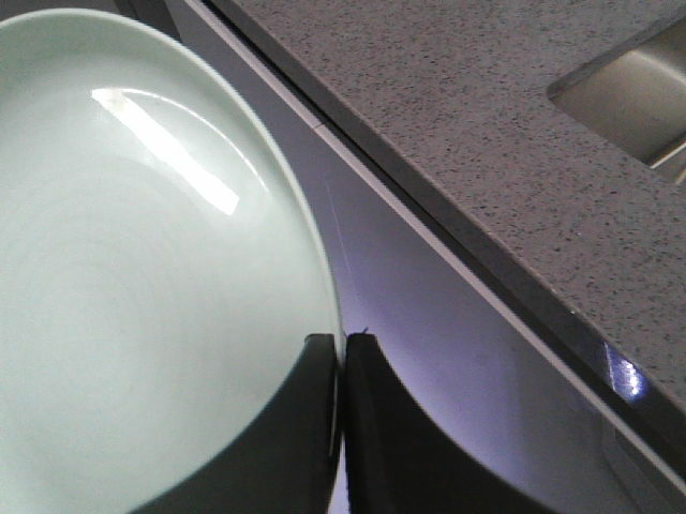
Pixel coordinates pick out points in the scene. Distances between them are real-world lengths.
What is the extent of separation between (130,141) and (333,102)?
28.1 centimetres

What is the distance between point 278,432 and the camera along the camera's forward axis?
0.250ft

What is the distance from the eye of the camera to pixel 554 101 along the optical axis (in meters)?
0.383

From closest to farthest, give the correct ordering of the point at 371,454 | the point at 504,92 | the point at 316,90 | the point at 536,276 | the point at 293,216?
1. the point at 371,454
2. the point at 293,216
3. the point at 536,276
4. the point at 504,92
5. the point at 316,90

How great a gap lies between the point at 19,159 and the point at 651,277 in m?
0.289

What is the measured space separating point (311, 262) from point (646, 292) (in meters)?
0.210

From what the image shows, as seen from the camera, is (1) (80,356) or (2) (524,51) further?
(2) (524,51)

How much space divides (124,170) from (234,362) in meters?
0.067

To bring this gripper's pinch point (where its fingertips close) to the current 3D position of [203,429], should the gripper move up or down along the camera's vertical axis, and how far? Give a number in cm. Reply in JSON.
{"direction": "down", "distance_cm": 2.2}

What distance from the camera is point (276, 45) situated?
0.484m

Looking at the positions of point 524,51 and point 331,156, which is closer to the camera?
point 524,51

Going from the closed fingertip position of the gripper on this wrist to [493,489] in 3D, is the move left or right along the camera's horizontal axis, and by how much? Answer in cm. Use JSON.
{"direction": "right", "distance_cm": 1.8}

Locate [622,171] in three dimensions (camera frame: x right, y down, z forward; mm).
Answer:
(172, -41, 323)

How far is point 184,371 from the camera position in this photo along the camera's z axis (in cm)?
14.7

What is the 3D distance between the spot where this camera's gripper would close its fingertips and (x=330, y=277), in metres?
0.026

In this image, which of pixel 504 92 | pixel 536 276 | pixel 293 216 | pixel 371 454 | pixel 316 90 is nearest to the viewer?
pixel 371 454

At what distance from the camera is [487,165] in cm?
34.4

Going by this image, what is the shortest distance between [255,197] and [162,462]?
0.252 feet

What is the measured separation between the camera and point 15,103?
17.1 cm

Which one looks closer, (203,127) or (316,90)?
(203,127)

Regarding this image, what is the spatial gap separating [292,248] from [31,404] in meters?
0.092

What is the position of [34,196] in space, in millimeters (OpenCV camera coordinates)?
(-97, -13, 168)

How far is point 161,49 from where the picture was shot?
5.92 inches

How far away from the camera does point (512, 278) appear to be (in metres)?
0.313

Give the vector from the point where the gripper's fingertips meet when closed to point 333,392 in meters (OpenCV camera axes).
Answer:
(-0.001, -0.003, -0.027)

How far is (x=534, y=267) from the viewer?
0.962ft

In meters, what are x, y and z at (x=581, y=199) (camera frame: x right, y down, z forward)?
(0.143, -0.023, 0.315)
